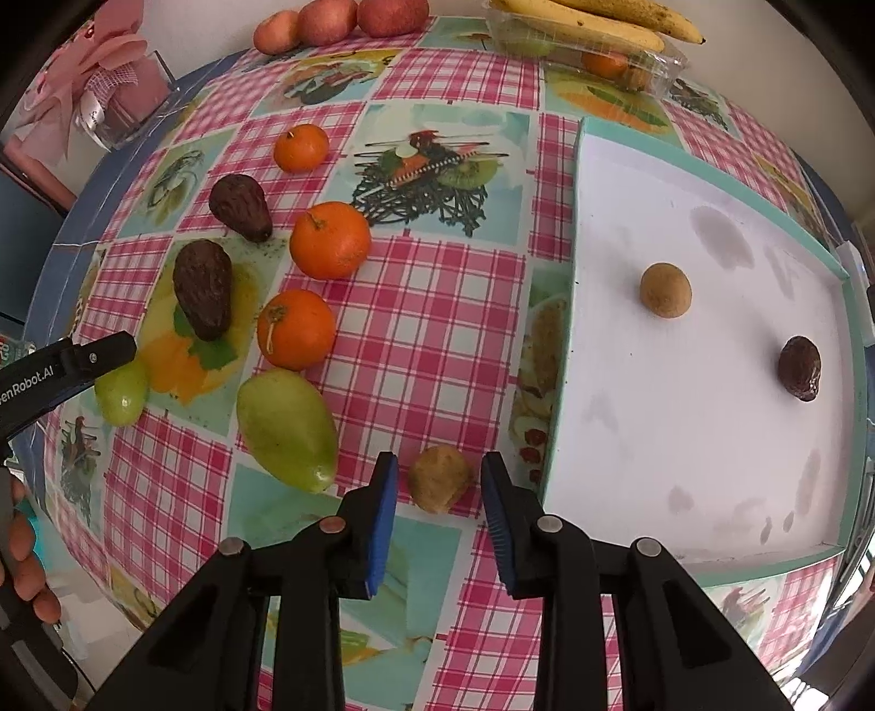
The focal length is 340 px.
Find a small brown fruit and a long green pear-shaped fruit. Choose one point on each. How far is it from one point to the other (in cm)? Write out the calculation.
Small brown fruit: at (440, 479), depth ≈ 11.7 cm
Long green pear-shaped fruit: at (287, 430), depth ≈ 11.3 cm
Gap in the image plane ≈ 5.8 cm
Depth gap = 11.7 − 11.3 = 0.4 cm
Straight-line distance = √(gap in the image plane² + depth gap²) = √(5.8² + 0.4²) = 5.8 cm
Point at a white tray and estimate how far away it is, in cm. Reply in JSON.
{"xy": [693, 410], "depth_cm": 13.1}
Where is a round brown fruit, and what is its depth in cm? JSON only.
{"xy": [664, 289], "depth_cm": 12.3}
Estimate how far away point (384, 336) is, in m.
0.152
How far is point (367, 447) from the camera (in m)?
0.143
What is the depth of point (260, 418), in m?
0.113
